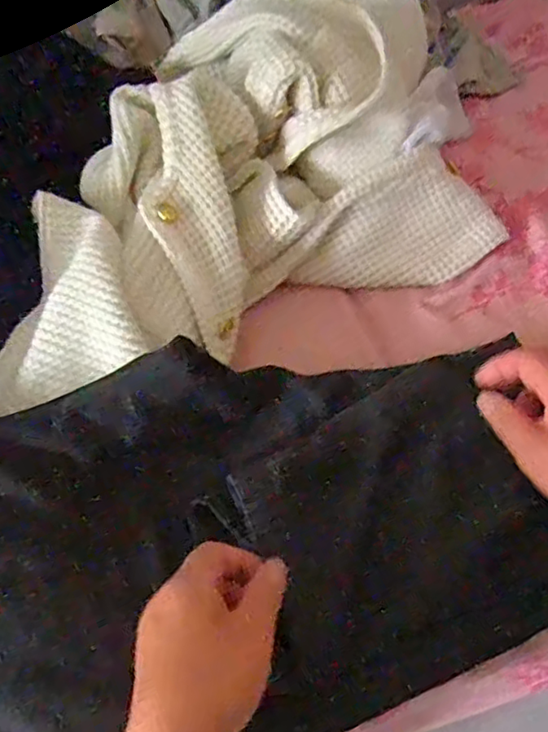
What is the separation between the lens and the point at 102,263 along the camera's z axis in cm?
47.1

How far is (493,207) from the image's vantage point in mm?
604

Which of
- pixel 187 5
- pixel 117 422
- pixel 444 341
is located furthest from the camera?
pixel 187 5

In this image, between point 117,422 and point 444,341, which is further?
point 444,341

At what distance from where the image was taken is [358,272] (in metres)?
0.56

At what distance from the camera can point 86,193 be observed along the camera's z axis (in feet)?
1.79

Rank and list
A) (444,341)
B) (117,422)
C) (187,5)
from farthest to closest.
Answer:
1. (187,5)
2. (444,341)
3. (117,422)

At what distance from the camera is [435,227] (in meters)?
0.56

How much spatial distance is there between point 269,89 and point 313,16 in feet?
0.37

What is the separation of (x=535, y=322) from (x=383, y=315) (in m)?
0.13

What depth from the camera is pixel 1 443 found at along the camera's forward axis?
0.42 m

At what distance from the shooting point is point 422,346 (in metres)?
0.53

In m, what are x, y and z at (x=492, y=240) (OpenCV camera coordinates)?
(0.195, -0.111, 0.569)

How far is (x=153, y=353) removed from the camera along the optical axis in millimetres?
461

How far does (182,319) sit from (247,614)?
23.3 centimetres

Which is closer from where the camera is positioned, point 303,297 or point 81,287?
point 81,287

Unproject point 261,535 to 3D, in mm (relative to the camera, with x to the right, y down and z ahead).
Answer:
(-8, 114, 420)

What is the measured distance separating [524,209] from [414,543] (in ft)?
1.12

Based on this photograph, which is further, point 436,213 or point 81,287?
point 436,213

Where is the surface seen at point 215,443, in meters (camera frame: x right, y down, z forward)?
(-0.041, 0.055, 0.443)

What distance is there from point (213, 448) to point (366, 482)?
112mm

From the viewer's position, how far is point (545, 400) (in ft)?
1.26

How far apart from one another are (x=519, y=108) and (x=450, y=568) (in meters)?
0.53
